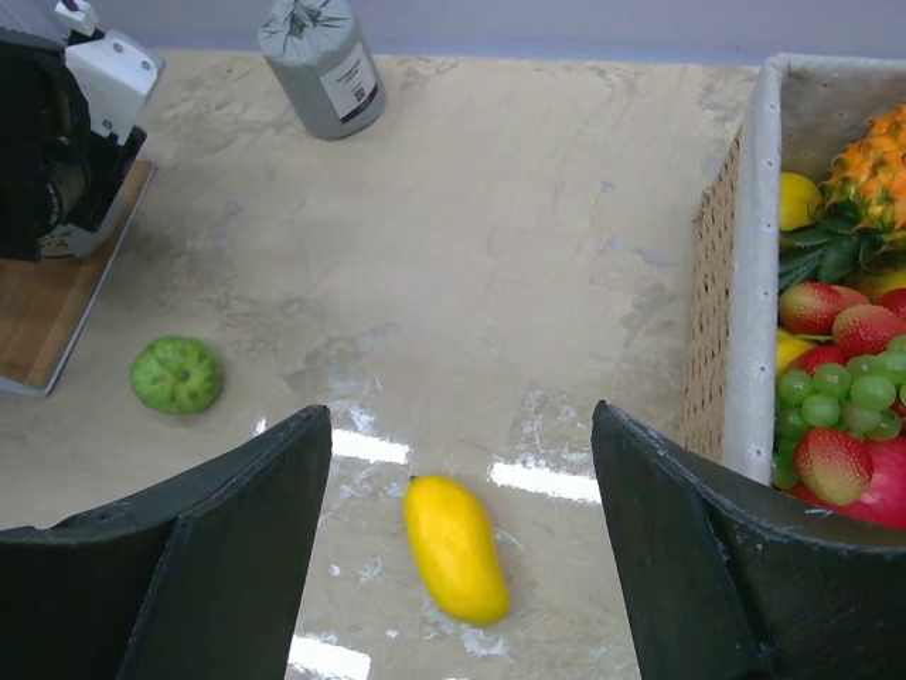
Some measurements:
### Gripper tips nearest to the yellow mango at (448, 524) or the green fruit at (177, 374)?
A) the yellow mango
B) the green fruit
A)

### Which way, and how far, should the hand shift sideways to be centered on the basket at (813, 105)?
A) 256 millimetres to the right
B) 256 millimetres to the left
A)

### What's the along-axis gap between the gripper tips and the basket?
A) 193 millimetres
B) 312 millimetres
B)

